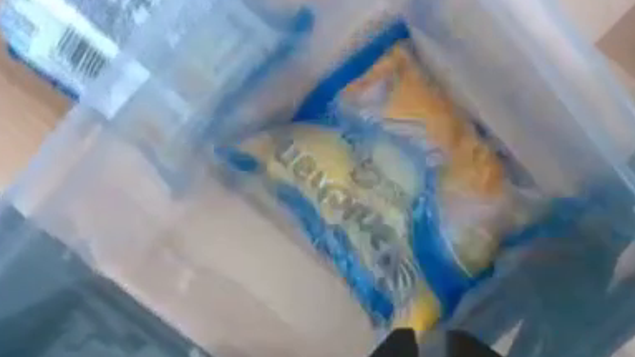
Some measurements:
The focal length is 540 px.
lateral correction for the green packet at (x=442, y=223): Not found
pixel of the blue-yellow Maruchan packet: (x=373, y=208)
